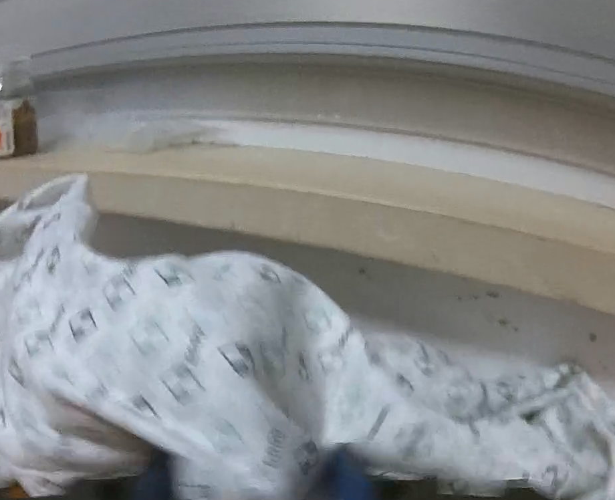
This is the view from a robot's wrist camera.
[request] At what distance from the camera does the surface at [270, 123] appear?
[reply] It's about 0.355 m away.
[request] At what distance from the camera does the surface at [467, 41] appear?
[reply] It's about 0.263 m away.
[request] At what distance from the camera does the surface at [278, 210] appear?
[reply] It's about 0.232 m away.
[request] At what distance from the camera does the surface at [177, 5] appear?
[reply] It's about 0.336 m away.
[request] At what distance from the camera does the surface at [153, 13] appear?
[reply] It's about 0.347 m away.
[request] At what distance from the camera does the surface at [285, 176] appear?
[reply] It's about 0.258 m away.
